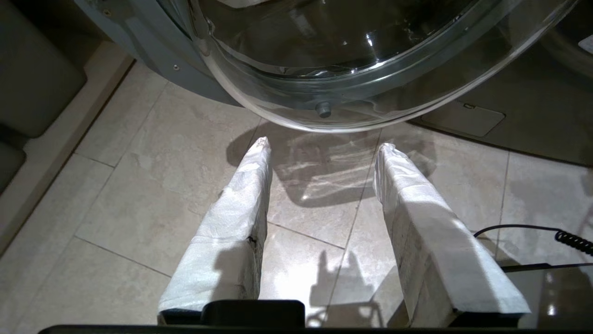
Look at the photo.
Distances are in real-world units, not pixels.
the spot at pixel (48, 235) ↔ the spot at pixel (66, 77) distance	44 centimeters.
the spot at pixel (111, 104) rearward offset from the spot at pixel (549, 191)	18 centimeters.
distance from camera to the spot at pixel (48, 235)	79 centimeters.
